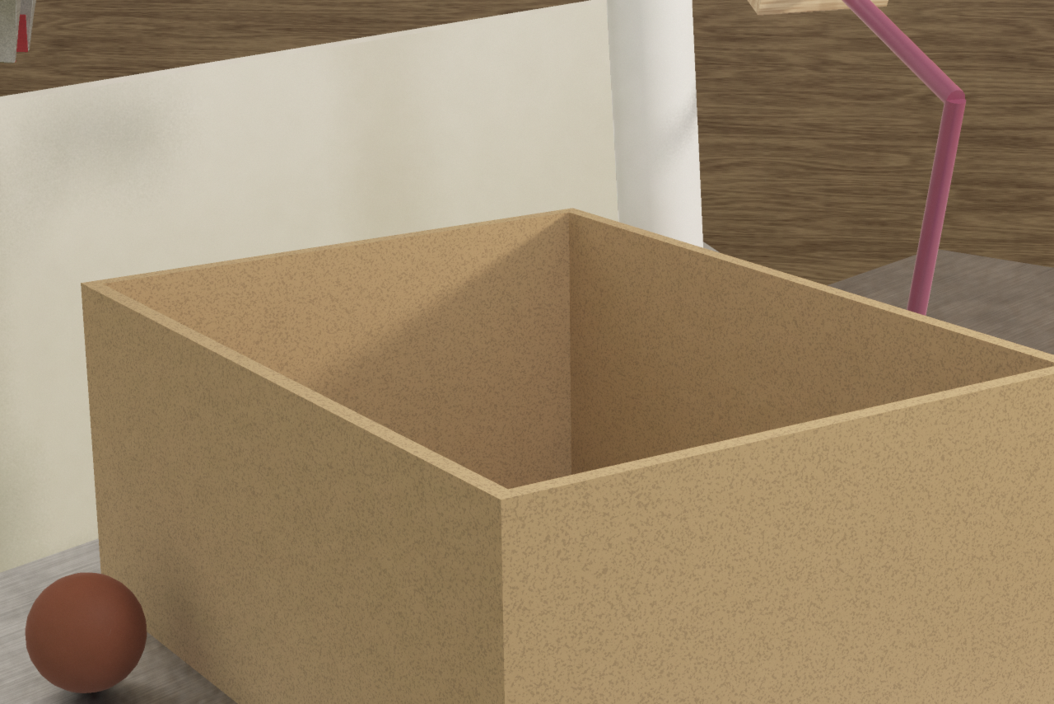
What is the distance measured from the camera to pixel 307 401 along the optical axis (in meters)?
0.95

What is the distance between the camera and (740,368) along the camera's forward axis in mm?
1184

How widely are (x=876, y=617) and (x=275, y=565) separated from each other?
0.865 feet

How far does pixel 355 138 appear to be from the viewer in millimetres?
1849

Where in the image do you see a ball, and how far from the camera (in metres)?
[86, 632], 1.053 metres

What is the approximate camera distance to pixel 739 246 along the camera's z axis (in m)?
3.58

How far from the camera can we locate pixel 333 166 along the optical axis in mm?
1836

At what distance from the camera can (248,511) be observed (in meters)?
1.02

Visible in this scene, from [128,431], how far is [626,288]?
294mm

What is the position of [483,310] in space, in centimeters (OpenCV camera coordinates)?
(-2.4, -2.3, 128.1)

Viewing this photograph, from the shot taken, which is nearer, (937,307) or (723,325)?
(723,325)

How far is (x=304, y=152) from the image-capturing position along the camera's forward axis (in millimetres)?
1808

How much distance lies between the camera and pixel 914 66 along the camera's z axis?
1.31m

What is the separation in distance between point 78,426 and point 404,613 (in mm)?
823

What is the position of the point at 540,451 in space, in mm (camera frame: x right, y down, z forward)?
(8, 58, 1325)

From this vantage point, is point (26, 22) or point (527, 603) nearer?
point (527, 603)

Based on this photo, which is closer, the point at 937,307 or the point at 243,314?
the point at 243,314

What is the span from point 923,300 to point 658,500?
50.8cm
